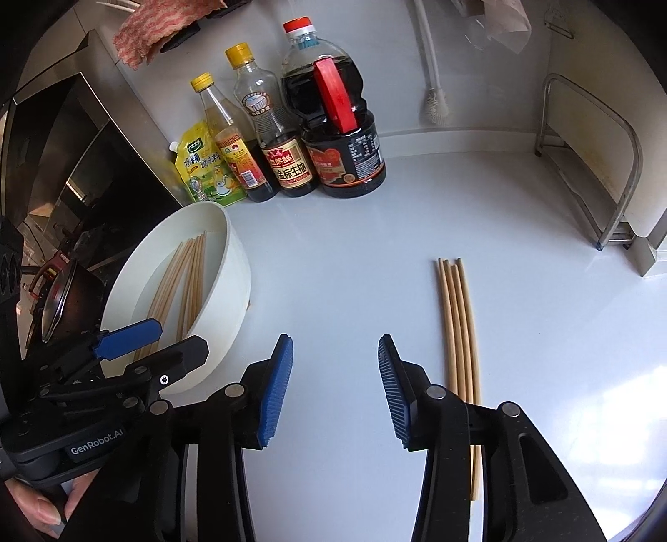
<question>The point at column 440, row 176 and the point at column 430, row 302: distance?
A) 6.3 centimetres B) 20.4 centimetres C) 9.3 centimetres D) 13.8 centimetres</question>
<answer>B</answer>
<question>What's the distance to the white round basin @ column 237, row 266 from the camera position?
A) 26.9 centimetres B) 3.0 centimetres C) 6.3 centimetres D) 13.0 centimetres</question>
<answer>A</answer>
<question>What's the 3D distance the brush @ column 434, row 104 to the white round basin @ column 237, row 266?
A) 34.8 centimetres B) 22.2 centimetres C) 54.4 centimetres</question>
<answer>A</answer>
